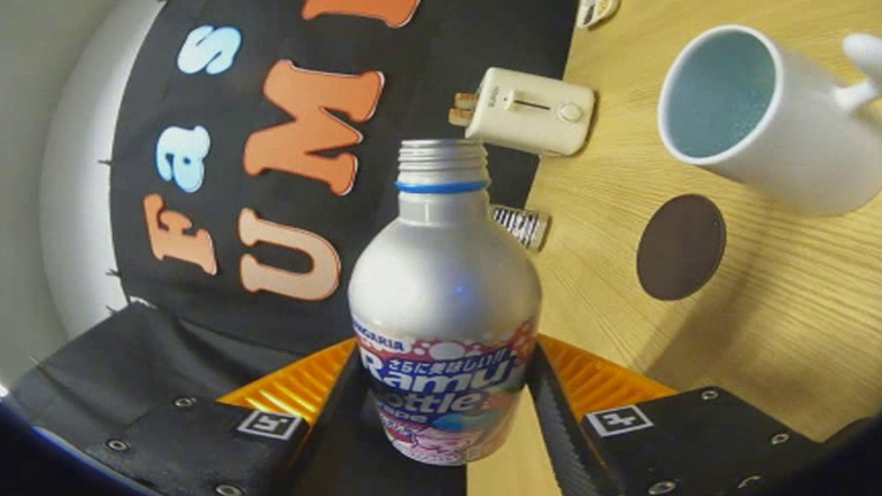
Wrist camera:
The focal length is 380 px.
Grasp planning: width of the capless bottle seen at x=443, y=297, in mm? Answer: 58
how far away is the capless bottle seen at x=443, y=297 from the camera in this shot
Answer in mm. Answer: 98
